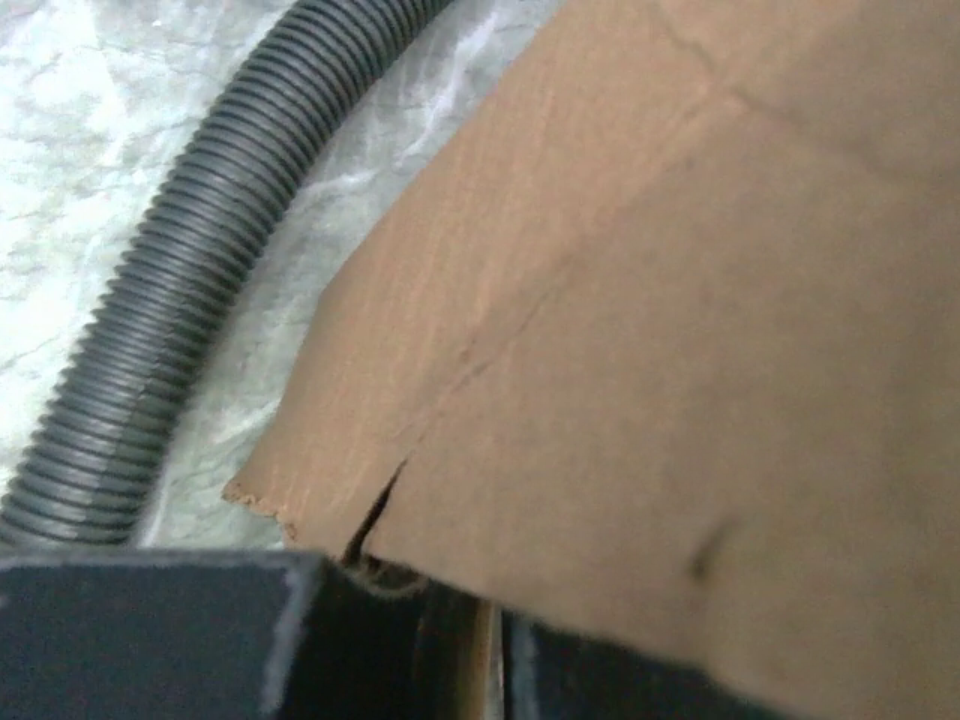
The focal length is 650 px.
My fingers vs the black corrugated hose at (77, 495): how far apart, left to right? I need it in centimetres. left by 8.3 cm
